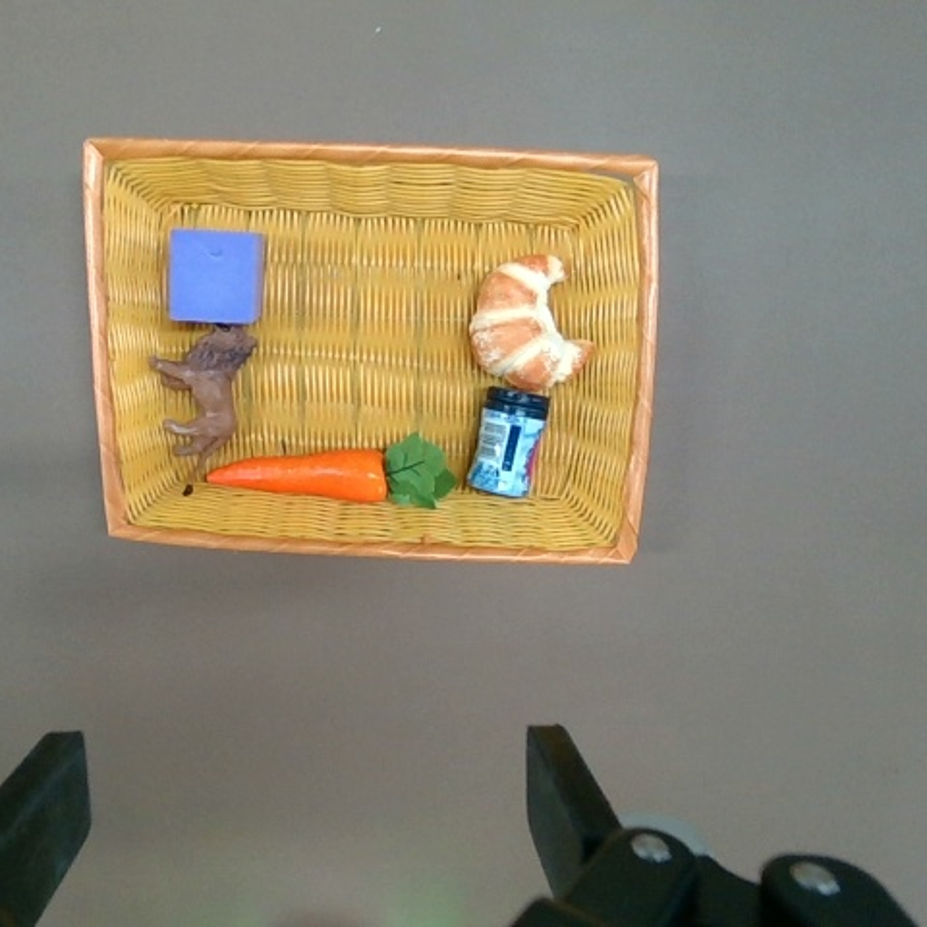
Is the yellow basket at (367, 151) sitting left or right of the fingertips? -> right
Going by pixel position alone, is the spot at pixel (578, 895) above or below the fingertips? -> below
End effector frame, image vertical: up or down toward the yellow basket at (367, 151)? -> up
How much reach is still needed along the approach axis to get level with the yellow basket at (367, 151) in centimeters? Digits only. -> 35.6
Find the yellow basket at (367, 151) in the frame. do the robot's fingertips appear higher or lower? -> lower
